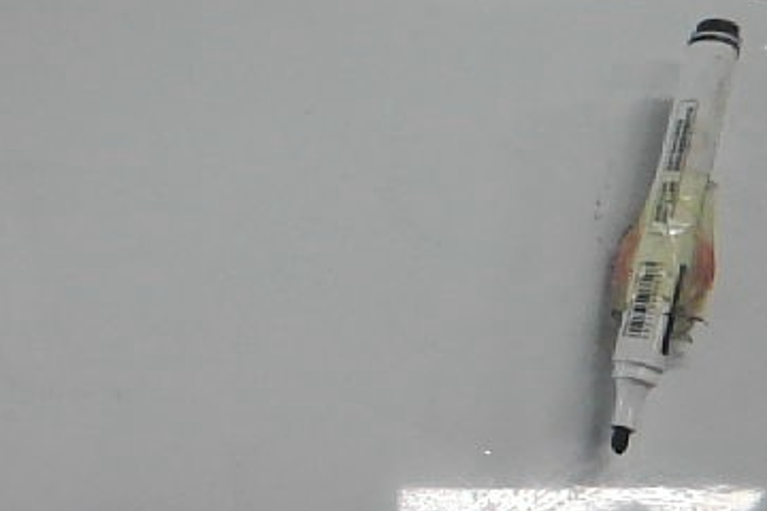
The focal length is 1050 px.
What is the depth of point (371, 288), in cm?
33.8
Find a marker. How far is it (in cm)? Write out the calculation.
Pixel: (665, 258)
Edges: (632, 433), (714, 20)
Span in pixels = √((714 - 632)² + (433 - 20)²) = 421 px
Physical span ≈ 13.1 cm
Depth = focal length × physical span / span in pixels = 1050 × 13.1 / 421 = 32.7 cm
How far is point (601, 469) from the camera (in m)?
0.32
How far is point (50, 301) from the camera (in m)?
0.34
